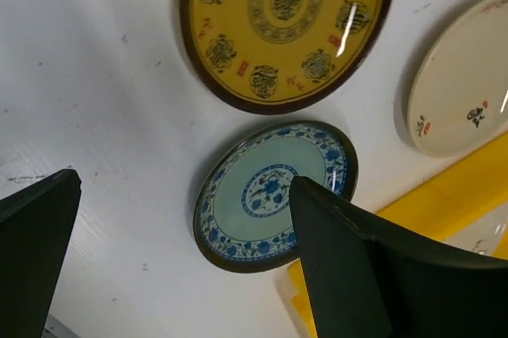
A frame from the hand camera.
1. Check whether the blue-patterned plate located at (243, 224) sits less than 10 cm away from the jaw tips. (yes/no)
No
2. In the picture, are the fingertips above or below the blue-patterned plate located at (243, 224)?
The fingertips appear above the blue-patterned plate located at (243, 224) in the picture.
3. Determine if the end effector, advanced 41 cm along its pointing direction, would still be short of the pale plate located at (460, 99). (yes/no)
No
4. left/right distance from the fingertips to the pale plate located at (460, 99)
Roughly 24.9 cm right.
